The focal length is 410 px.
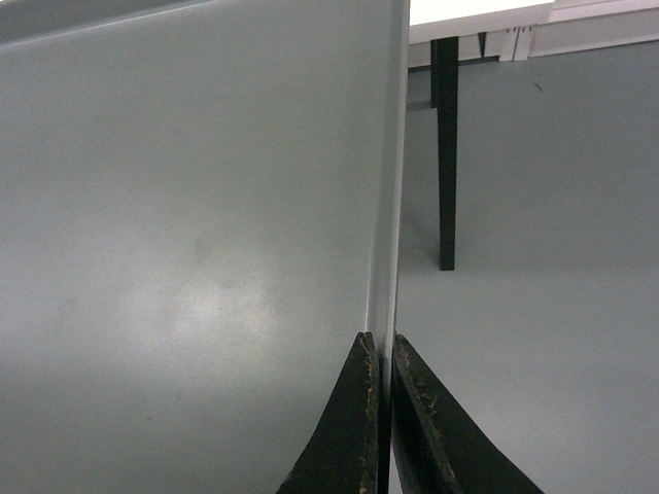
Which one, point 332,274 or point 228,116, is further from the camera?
point 228,116

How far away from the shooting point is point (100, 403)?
0.395 ft

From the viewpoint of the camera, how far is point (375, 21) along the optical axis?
0.510ft

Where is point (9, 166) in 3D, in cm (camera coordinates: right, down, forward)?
(-14.3, -3.9, 17.9)

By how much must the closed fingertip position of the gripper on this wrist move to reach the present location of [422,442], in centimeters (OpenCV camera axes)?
(0.5, 0.8, -3.3)

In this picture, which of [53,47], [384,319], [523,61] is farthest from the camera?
[523,61]

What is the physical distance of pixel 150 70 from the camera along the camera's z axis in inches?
7.05

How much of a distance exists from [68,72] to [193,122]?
0.287 ft

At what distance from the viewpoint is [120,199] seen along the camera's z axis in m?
0.152

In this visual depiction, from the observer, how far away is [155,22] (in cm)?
19.1

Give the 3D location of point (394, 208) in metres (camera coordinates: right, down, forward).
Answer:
(0.016, -0.014, 0.121)

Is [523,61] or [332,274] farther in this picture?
[523,61]

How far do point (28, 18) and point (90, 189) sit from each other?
0.124 m

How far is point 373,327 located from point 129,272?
0.087 m

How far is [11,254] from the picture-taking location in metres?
0.156

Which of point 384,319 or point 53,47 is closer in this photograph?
point 384,319

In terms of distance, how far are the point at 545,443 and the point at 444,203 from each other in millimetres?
547

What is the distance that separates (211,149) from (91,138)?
0.060m

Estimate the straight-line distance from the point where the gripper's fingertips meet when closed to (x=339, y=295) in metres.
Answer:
0.020

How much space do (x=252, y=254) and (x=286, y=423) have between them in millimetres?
51

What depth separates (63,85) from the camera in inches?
7.54

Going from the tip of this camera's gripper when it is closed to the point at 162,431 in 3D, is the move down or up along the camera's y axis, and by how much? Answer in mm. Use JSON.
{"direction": "down", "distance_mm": 26}

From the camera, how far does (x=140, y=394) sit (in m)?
0.118

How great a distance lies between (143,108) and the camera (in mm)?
170

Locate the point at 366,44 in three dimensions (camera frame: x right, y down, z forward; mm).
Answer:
(10, -78, 152)

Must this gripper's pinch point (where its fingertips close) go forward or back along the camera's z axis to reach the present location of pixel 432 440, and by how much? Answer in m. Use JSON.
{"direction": "back", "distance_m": 0.035}

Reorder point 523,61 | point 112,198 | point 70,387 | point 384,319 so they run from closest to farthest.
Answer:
1. point 384,319
2. point 70,387
3. point 112,198
4. point 523,61
